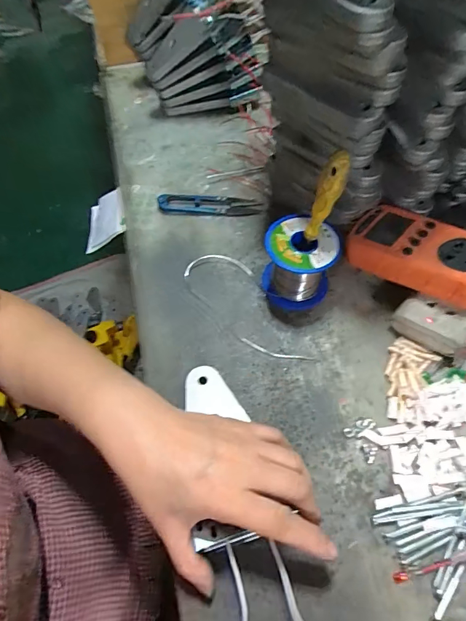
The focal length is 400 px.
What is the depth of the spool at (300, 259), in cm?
37.2
